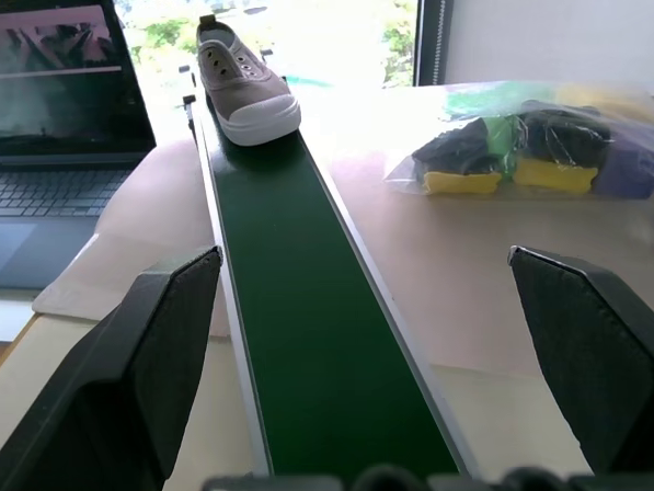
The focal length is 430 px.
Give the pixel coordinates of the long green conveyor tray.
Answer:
[311, 304]

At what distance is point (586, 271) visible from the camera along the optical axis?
77 mm

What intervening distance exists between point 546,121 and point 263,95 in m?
0.226

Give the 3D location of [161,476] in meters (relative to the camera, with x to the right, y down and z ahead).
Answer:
(-0.027, 0.038, 0.069)

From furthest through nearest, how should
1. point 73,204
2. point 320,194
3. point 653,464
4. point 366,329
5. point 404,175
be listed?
point 73,204 → point 404,175 → point 320,194 → point 366,329 → point 653,464

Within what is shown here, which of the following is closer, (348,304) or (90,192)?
(348,304)

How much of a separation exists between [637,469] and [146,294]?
8.3 centimetres

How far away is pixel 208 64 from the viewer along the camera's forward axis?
1.184 ft

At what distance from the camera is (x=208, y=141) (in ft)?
1.119

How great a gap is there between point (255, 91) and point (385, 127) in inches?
6.68

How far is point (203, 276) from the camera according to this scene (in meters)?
0.091

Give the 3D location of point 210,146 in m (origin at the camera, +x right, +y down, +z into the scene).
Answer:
(-0.091, -0.078, 0.335)

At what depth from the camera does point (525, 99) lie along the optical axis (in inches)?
14.11

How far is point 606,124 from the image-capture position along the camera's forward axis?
0.324 meters

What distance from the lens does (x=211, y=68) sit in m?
0.359

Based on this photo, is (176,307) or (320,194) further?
(320,194)

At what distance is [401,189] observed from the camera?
38.5cm

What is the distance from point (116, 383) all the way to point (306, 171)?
0.242 meters
